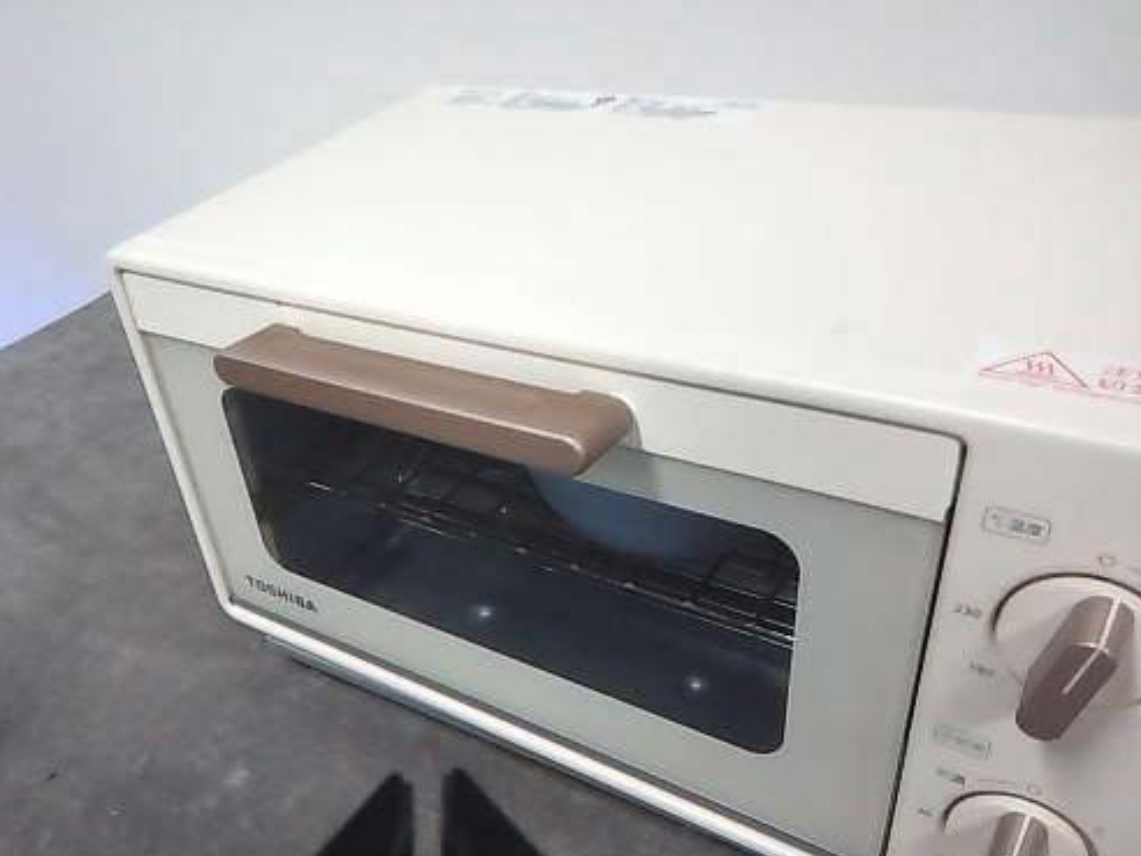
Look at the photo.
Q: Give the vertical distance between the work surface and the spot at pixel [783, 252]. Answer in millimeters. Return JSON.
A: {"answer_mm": 204}
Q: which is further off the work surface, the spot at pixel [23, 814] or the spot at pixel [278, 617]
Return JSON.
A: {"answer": "spot at pixel [278, 617]"}
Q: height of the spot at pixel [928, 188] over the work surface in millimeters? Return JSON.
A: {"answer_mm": 203}
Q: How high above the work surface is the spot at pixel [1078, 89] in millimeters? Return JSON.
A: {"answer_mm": 154}
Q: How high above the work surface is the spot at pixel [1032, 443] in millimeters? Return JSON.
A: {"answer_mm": 199}
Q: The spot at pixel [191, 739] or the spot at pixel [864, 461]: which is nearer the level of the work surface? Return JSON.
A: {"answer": "spot at pixel [191, 739]"}
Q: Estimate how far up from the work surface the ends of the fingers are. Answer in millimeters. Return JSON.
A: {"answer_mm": 233}
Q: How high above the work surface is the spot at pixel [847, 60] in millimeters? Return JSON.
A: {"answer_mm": 167}
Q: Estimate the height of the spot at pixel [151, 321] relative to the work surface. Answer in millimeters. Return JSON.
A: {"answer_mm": 182}
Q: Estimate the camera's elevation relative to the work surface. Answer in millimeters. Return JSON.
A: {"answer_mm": 331}
